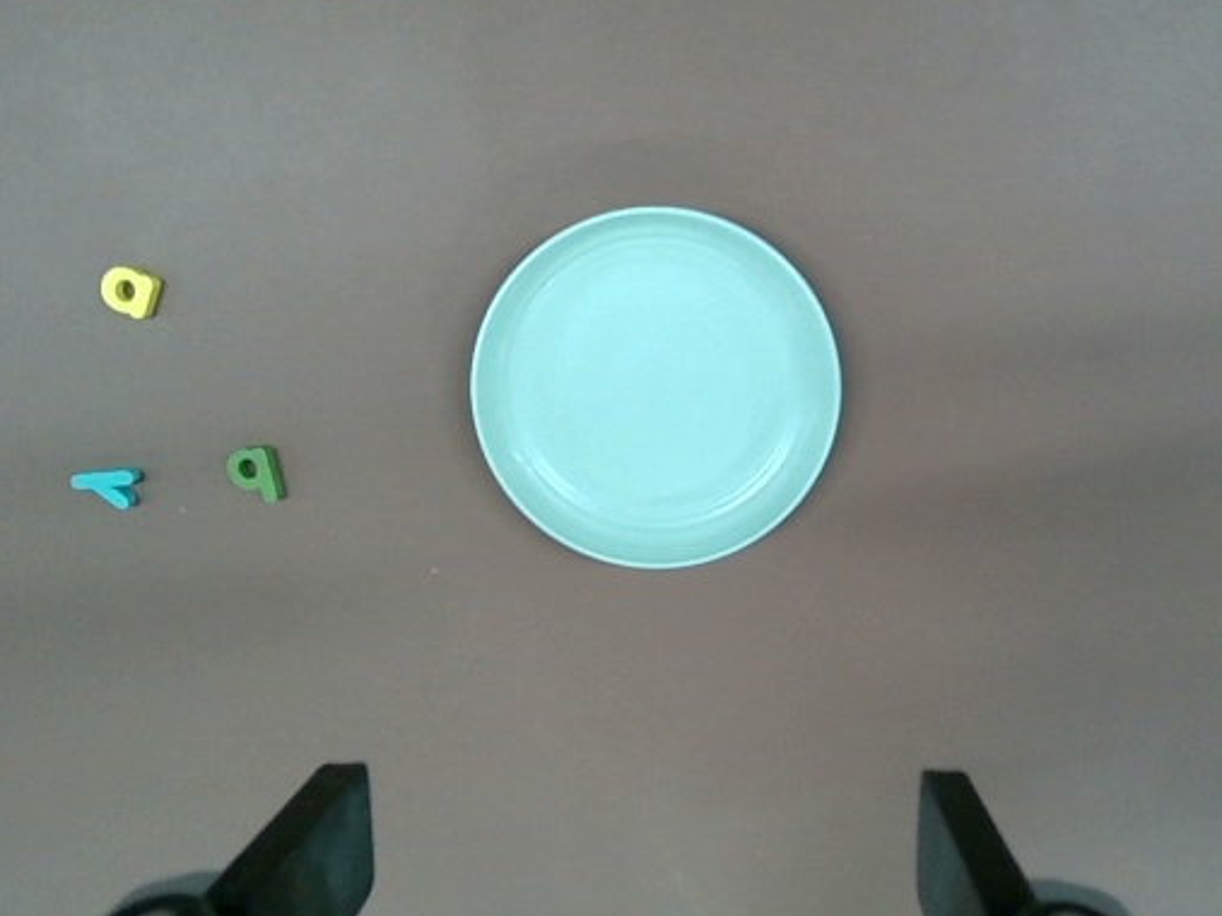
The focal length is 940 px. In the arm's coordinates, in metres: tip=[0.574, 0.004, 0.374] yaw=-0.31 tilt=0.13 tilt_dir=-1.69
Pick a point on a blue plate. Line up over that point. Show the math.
Blue plate: pixel (656, 377)
Where the gripper would land: (672, 402)
Gap right in the picture ≈ -0.009 m
Gap up in the picture ≈ 0.014 m
Picture right, in the arm's axes = (cos(yaw), sin(yaw)) = (cos(-0.31), sin(-0.31)) = (0.952, -0.305)
Picture up, in the arm's axes = (-sin(yaw), cos(yaw)) = (0.305, 0.952)
Move = gap right × picture right + gap up × picture up = -0.009 × (0.952, -0.305) + 0.014 × (0.305, 0.952) = (-0.004, 0.016) m
Target = tip + move = (0.574, 0.004) + (-0.004, 0.016) = (0.570, 0.020) m
Length of the move = √((-0.004)² + 0.016²) = 0.016 m
Lined up to begin with (within 0.02 m)? 0.016 < 0.02, so yes
